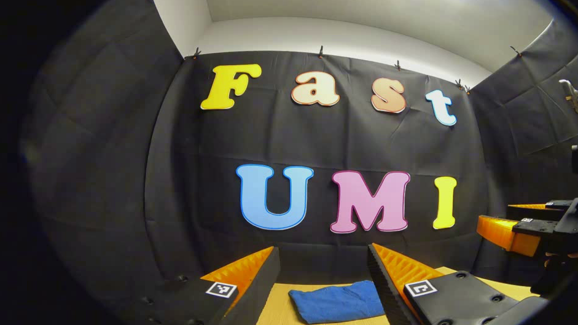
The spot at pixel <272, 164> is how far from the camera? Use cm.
The depth is 84.0 centimeters.
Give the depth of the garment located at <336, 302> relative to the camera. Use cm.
Roughly 56.6 centimeters from the viewpoint.
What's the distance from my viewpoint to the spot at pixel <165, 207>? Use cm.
Close to 78.2 centimeters.
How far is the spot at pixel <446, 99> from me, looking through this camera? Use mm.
It's 816 millimeters away.
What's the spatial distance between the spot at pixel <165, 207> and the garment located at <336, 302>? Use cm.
Close to 87.9 centimeters.
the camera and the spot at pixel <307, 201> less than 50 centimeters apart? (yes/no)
No
